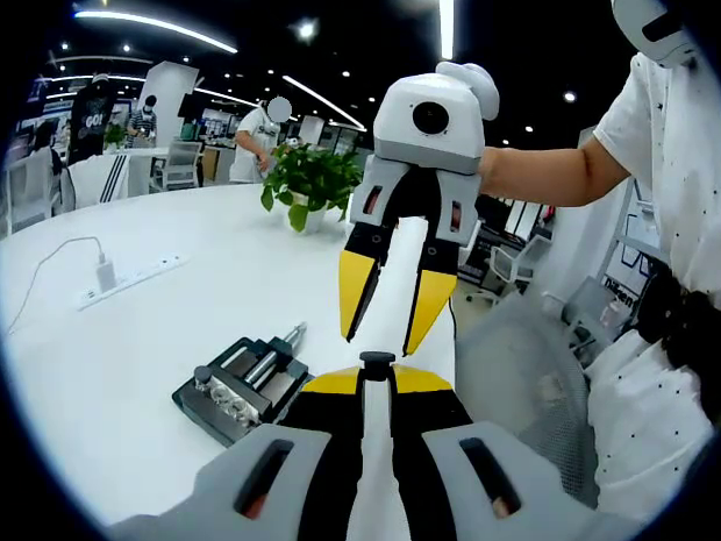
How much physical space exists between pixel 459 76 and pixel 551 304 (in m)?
2.404

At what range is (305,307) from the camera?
17.63 inches

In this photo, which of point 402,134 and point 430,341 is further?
point 430,341

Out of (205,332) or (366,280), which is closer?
(366,280)

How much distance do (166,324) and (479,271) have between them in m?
3.158

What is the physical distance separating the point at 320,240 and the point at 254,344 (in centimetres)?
54.1

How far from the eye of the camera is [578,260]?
160.9cm

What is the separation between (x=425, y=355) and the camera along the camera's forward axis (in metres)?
0.413

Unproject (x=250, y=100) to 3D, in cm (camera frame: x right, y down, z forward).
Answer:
(-283.8, -422.0, 464.5)

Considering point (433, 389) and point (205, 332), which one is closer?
point (433, 389)

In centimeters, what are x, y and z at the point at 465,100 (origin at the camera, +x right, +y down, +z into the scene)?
(6.2, -10.1, 11.1)

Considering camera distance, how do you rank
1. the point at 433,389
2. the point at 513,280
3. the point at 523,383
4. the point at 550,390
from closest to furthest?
the point at 433,389
the point at 550,390
the point at 523,383
the point at 513,280

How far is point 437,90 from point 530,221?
5590mm

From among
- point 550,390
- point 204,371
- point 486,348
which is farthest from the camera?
point 486,348

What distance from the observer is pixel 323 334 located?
39.6cm

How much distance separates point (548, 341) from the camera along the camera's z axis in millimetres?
278

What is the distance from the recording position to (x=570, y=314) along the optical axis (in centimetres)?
148.4

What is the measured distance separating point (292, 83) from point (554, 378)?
249.62 inches

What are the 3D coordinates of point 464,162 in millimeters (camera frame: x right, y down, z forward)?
(71, -74, 145)

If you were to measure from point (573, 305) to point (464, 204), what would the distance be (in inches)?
87.10

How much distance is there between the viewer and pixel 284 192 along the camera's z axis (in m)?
0.711

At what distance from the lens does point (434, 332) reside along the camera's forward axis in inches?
19.31

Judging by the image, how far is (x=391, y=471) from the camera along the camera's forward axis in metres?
0.202
